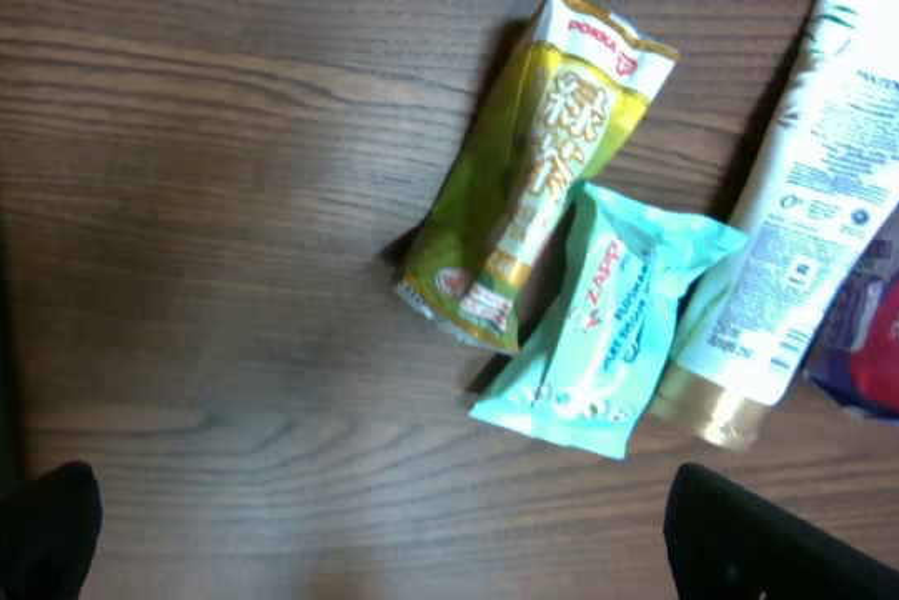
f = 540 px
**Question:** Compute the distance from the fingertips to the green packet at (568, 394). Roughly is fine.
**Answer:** 17 cm.

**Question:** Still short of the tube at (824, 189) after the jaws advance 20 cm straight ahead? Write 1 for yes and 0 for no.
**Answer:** 0

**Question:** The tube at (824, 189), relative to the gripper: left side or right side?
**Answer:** Right.

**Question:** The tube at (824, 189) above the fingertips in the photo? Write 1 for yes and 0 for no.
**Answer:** 1.

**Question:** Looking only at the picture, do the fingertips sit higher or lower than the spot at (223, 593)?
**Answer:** Higher.

